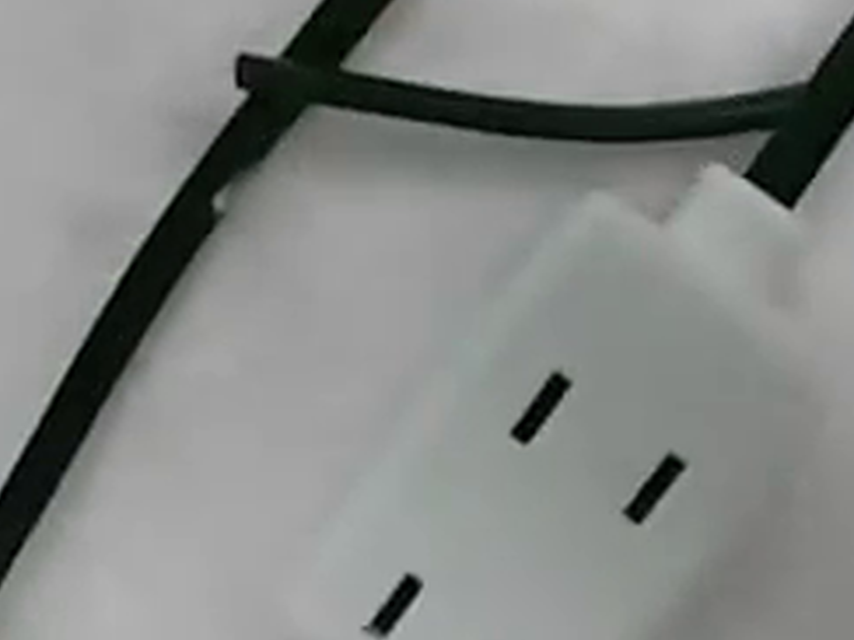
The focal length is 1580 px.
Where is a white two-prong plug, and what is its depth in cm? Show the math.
Pixel: (617, 421)
Opposite edges: (457, 365), (720, 562)
Apparent span = sqrt((720 - 457)**2 + (562 - 365)**2) = 329 px
Physical span ~ 3.3 cm
Depth = focal length * physical span / apparent span = 1580 * 3.3 / 329 = 15.8 cm
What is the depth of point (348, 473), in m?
0.17
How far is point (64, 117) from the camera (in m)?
0.16
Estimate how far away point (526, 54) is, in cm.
15.3
